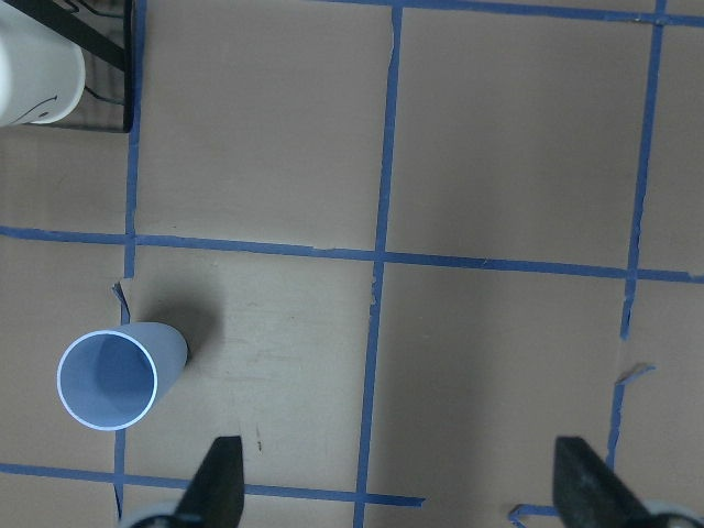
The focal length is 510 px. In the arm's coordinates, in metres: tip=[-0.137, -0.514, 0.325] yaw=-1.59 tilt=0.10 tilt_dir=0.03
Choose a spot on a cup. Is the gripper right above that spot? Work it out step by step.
Cup: pixel (116, 371)
Spot straight below the gripper: (373, 321)
Error right in the image: about -0.235 m
Error up in the image: about -0.038 m
Image right, in the arm's axes = (cos(yaw), sin(yaw)) = (cos(-1.59), sin(-1.59)) = (-0.019, -1.000)
Image up, in the arm's axes = (-sin(yaw), cos(yaw)) = (1.000, -0.019)
Move = error right * image right + error up * image up = -0.235 * (-0.019, -1.000) + (-0.038) * (1.000, -0.019) = (-0.034, 0.236) m
Goal = tip + move = (-0.137, -0.514) + (-0.034, 0.236) = (-0.171, -0.278) m
Length of the move = sqrt((-0.034)^2 + 0.236^2) = 0.238 m
Lined up (within 0.02 m)? 0.238 >= 0.02, so no
